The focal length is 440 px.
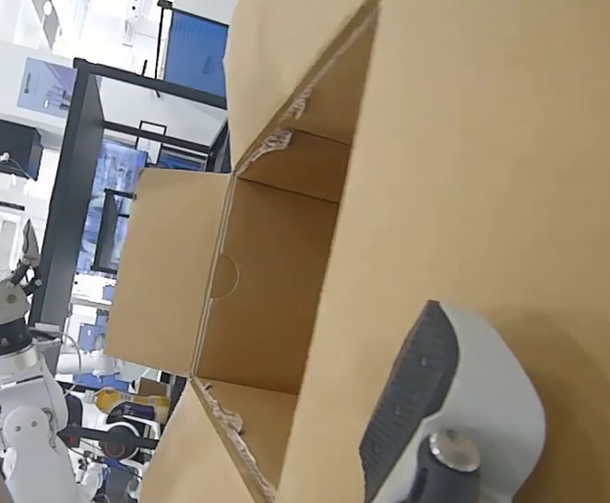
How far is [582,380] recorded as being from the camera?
124 mm

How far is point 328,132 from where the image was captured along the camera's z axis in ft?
1.162

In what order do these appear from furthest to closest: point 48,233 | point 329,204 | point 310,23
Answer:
point 48,233, point 329,204, point 310,23

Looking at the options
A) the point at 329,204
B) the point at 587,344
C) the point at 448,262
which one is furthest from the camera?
the point at 329,204

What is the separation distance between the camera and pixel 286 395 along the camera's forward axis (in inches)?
18.77

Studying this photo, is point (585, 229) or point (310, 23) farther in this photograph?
point (310, 23)

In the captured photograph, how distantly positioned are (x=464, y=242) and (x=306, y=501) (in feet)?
0.406

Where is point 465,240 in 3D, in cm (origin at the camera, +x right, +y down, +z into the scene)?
(5.0, -0.2, 15.6)

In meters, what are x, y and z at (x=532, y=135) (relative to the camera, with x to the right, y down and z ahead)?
(0.065, -0.033, 0.145)

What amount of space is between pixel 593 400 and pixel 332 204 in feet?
1.349

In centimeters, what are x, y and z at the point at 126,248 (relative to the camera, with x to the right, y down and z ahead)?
(-21.1, 0.1, 50.0)

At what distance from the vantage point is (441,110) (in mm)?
173

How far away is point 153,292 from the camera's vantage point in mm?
486

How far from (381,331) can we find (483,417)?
0.093 m

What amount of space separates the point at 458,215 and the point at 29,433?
1.699 ft

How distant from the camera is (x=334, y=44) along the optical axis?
252 mm

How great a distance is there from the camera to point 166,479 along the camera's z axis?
1.159 feet

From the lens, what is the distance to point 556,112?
0.461ft

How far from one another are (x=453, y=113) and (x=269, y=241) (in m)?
0.342

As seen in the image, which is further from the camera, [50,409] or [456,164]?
[50,409]

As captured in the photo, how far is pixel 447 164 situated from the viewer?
16.7 cm

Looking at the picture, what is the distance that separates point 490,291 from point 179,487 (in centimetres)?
28.0

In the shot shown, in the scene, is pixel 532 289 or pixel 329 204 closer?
pixel 532 289
